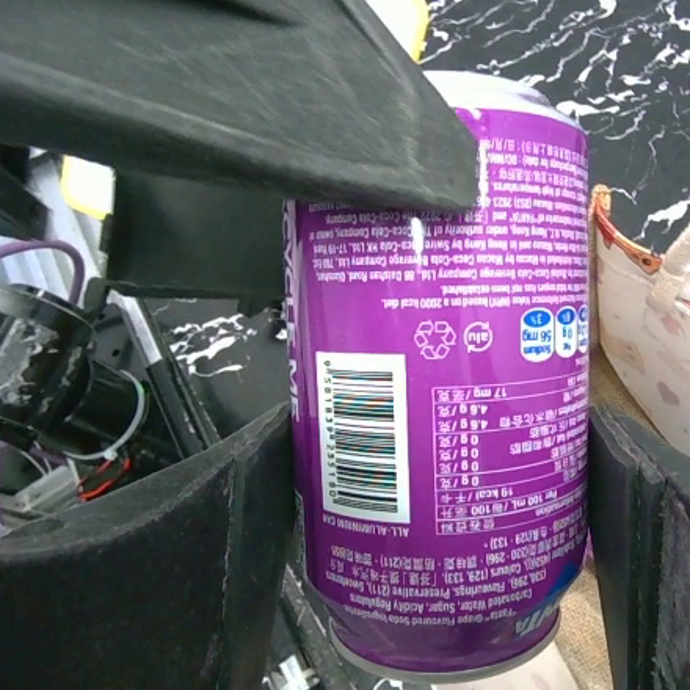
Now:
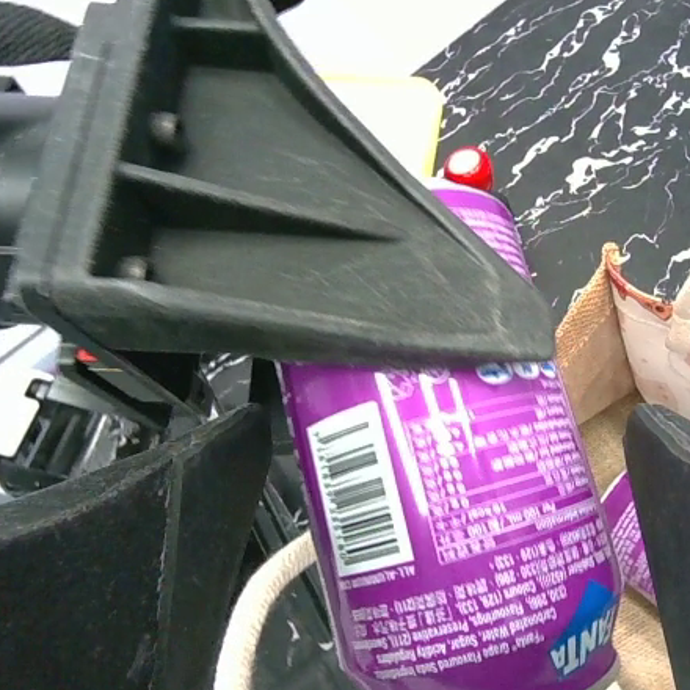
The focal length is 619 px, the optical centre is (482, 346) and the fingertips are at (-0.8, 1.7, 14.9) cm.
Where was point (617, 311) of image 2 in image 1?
[597, 260]
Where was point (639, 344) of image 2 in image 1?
[614, 298]
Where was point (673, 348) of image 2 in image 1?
[653, 306]
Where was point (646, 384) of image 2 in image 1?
[612, 343]
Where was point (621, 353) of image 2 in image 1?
[594, 307]
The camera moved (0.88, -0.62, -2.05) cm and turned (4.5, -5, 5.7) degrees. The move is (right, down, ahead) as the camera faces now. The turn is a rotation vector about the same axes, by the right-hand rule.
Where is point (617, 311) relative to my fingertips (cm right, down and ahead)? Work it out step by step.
In image 1: (597, 260)
Lens distortion: small
Without the rotation = (597, 260) rotated by (-4.5, 5, -5.7) degrees = (646, 294)
Parallax in x = 646 - 617 = 29 px
Pixels from centre = 646 - 482 = 164 px
Depth = (focal length * move right - pixels from centre * move ahead) / parallax = (619 * 0.88 - 164 * (-2.05)) / 29 = (544.72 - (-336.2)) / 29 = 880.92 / 29 = 30.4 cm
Right of the camera = (x - centre x) * depth / focal length = (617 - 482) * 30.4 / 619 = 6.6 cm
Down from the camera = (y - centre y) * depth / focal length = (311 - 346) * 30.4 / 619 = -1.7 cm
From the fingertips = (right, down, depth) - fingertips = (6.6, -1.7, 30.4) - (-0.8, 1.7, 14.9) = (7.4, -3.4, 15.5) cm
Would the fingertips close on that exact spot? no
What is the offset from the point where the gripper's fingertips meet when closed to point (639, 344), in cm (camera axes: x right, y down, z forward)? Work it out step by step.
In image 1: (614, 298)
Lens distortion: small
Without the rotation = (614, 298) rotated by (-4.5, 5, -5.7) degrees = (668, 330)
Parallax in x = 668 - 639 = 29 px
Pixels from centre = 668 - 482 = 186 px
Depth = (focal length * move right - pixels from centre * move ahead) / parallax = (619 * 0.88 - 186 * (-2.05)) / 29 = (544.72 - (-381.3)) / 29 = 926.02 / 29 = 31.9 cm
Right of the camera = (x - centre x) * depth / focal length = (639 - 482) * 31.9 / 619 = 8.1 cm
Down from the camera = (y - centre y) * depth / focal length = (344 - 346) * 31.9 / 619 = -0.1 cm
From the fingertips = (right, down, depth) - fingertips = (8.1, -0.1, 31.9) - (-0.8, 1.7, 14.9) = (8.9, -1.8, 17.0) cm
Would the fingertips close on that exact spot? no
